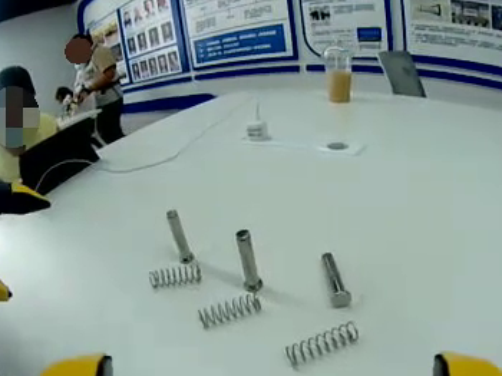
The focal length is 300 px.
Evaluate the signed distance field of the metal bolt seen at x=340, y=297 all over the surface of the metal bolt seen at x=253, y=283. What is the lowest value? 5.6 cm.
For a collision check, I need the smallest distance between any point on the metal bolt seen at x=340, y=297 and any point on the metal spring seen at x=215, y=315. 5.8 cm.
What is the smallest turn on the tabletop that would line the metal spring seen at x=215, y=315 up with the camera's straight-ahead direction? 80°.
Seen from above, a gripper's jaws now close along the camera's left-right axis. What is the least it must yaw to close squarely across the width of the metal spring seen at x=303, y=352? 77°.
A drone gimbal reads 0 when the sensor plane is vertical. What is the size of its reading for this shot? 26°.
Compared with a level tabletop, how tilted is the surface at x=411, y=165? 0°.
